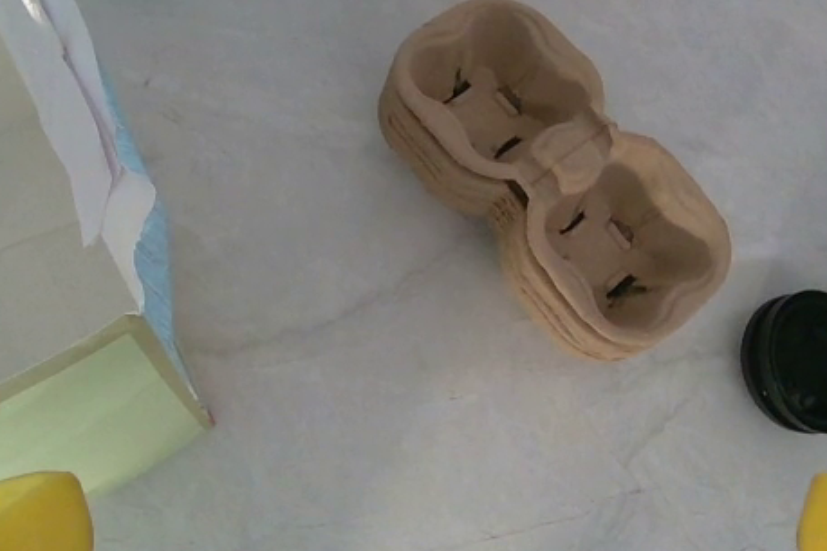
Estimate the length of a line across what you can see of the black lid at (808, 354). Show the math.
Actual span ≈ 8.9 cm
Endpoints: (808, 291), (808, 432)
Span in the image = 432 - 291 = 141 px
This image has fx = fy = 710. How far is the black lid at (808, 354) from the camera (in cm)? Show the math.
Distance = focal length × actual span / span in the image = 710 × 8.9 / 141 = 44.8 cm
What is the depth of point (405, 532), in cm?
39.1
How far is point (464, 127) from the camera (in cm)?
41.0
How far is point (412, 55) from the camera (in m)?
0.381
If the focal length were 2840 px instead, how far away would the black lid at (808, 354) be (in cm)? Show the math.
Distance = focal length × actual span / span in the image = 2840 × 8.9 / 141 = 179.3 cm
